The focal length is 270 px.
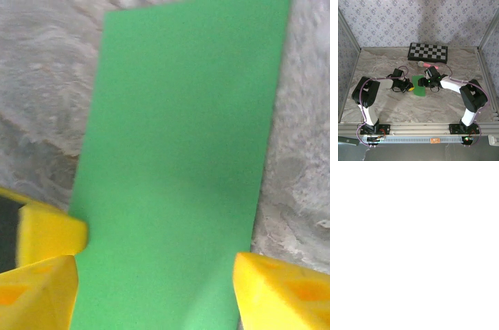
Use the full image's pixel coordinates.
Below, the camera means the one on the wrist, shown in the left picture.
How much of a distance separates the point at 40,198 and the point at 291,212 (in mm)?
166

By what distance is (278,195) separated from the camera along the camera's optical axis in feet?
0.39

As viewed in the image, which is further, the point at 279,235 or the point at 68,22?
the point at 68,22

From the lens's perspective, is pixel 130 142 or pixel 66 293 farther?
pixel 130 142

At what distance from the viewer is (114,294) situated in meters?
0.15

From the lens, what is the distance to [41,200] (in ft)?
0.64

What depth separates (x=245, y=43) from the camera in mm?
121

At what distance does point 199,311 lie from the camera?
13.1 centimetres

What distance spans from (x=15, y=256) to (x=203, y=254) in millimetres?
87

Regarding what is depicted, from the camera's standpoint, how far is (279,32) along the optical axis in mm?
114

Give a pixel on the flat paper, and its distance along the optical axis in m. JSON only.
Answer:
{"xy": [179, 152], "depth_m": 0.139}

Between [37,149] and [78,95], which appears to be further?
[37,149]

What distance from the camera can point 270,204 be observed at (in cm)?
11.9

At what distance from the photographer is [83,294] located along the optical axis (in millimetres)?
161

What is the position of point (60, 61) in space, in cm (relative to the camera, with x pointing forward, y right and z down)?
(17.8, -7.1, -7.0)

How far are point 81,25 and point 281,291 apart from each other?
0.18m

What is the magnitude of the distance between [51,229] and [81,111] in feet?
0.26

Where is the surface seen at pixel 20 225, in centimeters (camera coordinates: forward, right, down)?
(11.8, -6.6, 2.8)
